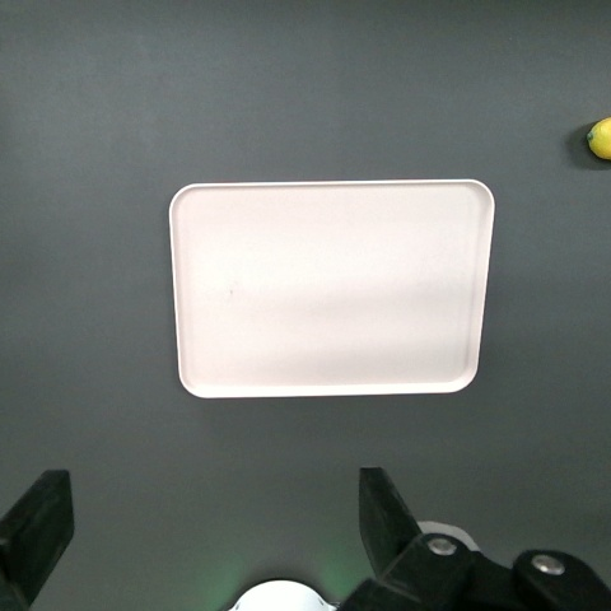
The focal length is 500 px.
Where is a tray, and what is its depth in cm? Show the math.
Pixel: (335, 290)
Opposite edges: (173, 291), (486, 285)
Size in the image = √((486 − 173)² + (291 − 285)²) = 313 px
Physical size ≈ 36.9 cm
Depth = focal length × physical size ÷ size in the image = 500 × 36.9 ÷ 313 = 58.9 cm
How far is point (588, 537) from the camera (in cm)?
65.6
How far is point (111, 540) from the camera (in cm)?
66.5
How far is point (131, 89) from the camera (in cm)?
53.1
